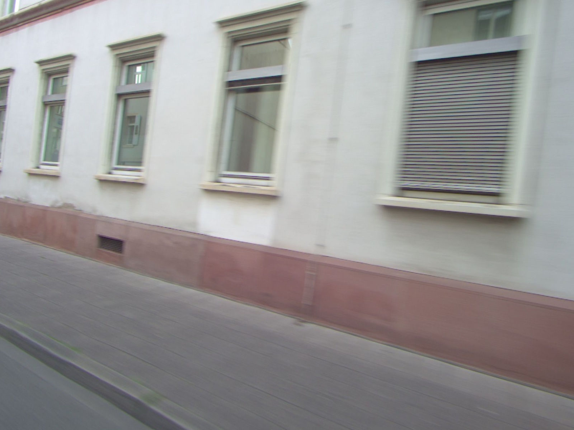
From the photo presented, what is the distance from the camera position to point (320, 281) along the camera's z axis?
4.71 meters

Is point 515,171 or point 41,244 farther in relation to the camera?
point 41,244

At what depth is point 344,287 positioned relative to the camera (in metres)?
4.53

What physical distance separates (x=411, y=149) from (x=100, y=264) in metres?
5.97

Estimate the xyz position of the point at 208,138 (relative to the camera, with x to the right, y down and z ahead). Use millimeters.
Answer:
(-1315, -1229, 5944)

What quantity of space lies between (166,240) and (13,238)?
17.9 ft

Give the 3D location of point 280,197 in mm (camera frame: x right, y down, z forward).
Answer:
(-97, -238, 5218)

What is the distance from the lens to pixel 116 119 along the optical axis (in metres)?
7.46

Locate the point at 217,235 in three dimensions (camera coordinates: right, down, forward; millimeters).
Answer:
(-1135, 322, 5734)

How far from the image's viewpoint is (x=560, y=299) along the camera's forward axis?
3539 mm

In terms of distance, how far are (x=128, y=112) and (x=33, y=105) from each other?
3.18 metres

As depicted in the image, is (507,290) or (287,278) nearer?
(507,290)

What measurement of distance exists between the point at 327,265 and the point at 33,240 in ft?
25.0

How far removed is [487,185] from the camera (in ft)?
13.1

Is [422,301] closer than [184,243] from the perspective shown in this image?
Yes

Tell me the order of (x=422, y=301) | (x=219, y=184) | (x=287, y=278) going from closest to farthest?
(x=422, y=301) → (x=287, y=278) → (x=219, y=184)

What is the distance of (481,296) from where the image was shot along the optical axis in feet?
12.5

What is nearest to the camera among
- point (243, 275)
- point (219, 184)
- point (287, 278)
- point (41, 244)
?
point (287, 278)

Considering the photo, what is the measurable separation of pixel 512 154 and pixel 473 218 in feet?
2.57

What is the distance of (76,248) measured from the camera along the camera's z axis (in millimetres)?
7504

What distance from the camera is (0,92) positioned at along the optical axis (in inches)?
416

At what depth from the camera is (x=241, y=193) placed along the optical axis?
18.1 ft

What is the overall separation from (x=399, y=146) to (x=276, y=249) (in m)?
2.13
